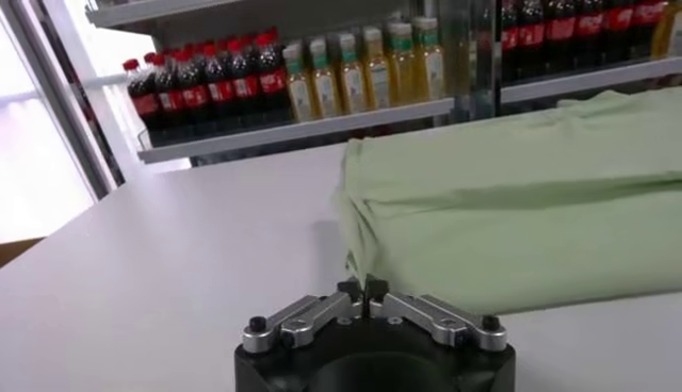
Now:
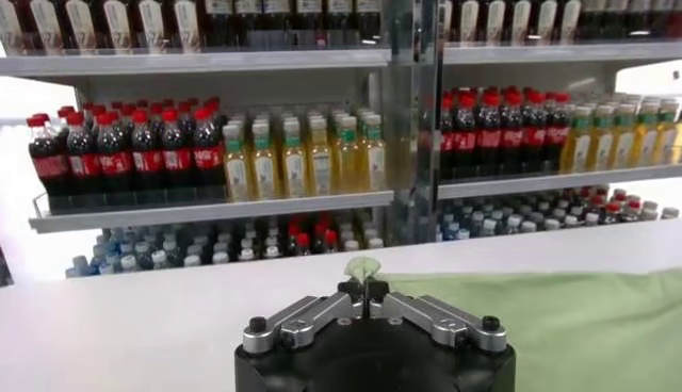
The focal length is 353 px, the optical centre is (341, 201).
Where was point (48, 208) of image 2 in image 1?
[149, 142]
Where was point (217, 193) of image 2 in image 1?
[284, 115]
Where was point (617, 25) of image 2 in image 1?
out of view
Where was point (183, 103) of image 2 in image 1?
[245, 37]
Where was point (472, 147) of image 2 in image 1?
[540, 41]
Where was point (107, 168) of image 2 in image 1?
[189, 101]
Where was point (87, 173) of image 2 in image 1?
[174, 107]
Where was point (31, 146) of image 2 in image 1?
[129, 88]
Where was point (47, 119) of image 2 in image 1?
[137, 64]
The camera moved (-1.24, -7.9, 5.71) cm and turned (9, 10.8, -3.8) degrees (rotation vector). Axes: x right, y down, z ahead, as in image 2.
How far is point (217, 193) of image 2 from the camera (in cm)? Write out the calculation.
In image 1: (284, 115)
Lens distortion: small
With the camera's turn undone = (284, 115) rotated by (-9, -10.8, 3.8) degrees = (219, 164)
Shift in y = 164 - 193 = -29 px
Pixels from centre = 164 - 201 = -37 px
Depth = (focal length * move down - pixels from centre * move ahead) / shift = (353 * (-7.9) - (-37) * 5.71) / (-29) = (-2788.7 - (-211.27)) / (-29) = -2577.43 / (-29) = 88.9 cm
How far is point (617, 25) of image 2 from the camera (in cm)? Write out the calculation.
In image 1: out of view, so can't triangulate
Depth ≈ 97.7 cm
